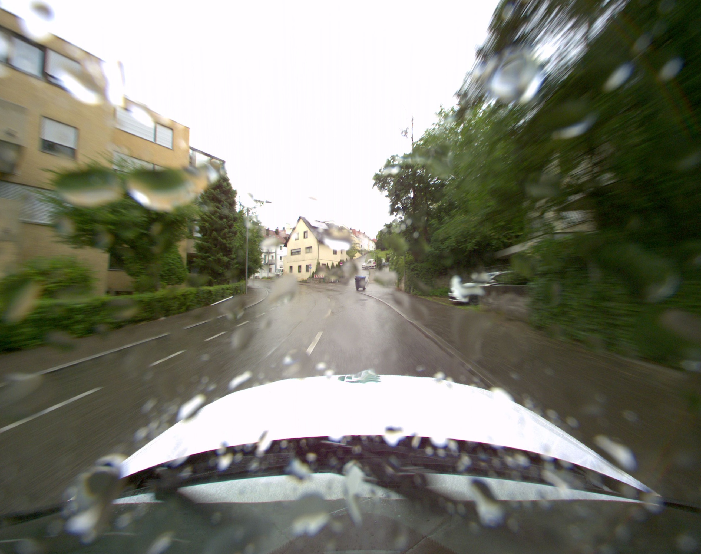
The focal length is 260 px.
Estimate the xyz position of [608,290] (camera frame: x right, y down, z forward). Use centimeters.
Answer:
(439, 26, 455)

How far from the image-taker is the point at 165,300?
32.5 feet

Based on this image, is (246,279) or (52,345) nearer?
(52,345)

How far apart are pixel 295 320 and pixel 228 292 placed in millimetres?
9181

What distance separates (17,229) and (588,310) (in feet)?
47.7

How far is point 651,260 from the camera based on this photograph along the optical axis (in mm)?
4223

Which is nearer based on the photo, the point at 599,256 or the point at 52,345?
the point at 599,256

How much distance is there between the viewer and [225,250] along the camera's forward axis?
17.9m

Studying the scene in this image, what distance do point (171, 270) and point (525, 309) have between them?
16116 mm

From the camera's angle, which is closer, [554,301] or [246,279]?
[554,301]

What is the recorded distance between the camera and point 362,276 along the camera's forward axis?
2603 cm

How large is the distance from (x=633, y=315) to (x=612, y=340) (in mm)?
576

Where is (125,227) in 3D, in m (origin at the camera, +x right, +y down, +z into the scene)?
(-7.55, -1.54, 8.62)

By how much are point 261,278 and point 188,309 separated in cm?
4581

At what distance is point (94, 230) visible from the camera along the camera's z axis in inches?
329

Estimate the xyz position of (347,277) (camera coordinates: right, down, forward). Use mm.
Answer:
(-1416, 329, 46398)

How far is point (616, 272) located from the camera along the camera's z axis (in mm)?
4574

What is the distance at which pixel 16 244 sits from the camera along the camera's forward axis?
7.56 m

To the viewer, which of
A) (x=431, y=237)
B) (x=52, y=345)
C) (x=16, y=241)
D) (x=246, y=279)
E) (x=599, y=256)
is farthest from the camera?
(x=246, y=279)

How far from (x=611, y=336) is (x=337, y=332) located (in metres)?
5.71

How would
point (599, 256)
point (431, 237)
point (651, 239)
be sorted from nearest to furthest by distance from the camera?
point (651, 239) < point (599, 256) < point (431, 237)

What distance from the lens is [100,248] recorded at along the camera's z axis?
9564mm

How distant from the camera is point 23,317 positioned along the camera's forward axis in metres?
5.56
